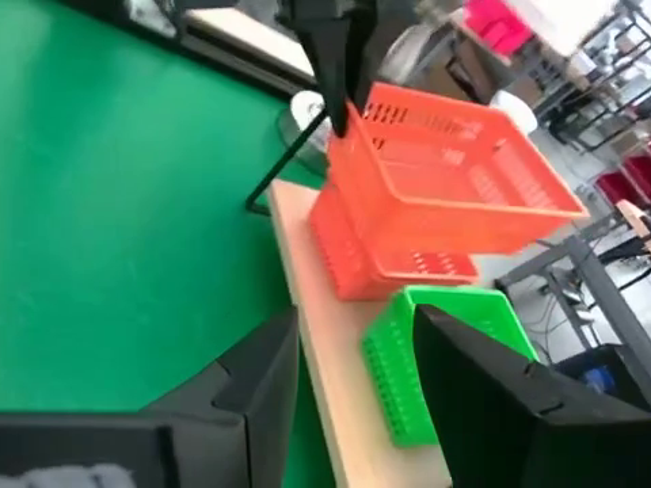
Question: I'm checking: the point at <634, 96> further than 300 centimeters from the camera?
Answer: yes

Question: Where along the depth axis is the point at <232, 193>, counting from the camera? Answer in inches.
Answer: Around 17 inches.

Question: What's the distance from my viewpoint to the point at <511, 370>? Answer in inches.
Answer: Depth: 3 inches.

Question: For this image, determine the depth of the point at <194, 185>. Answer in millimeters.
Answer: Roughly 406 millimeters.

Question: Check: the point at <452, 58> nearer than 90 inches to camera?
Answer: no

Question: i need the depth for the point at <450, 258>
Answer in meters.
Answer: The point at <450, 258> sits about 0.38 meters away.

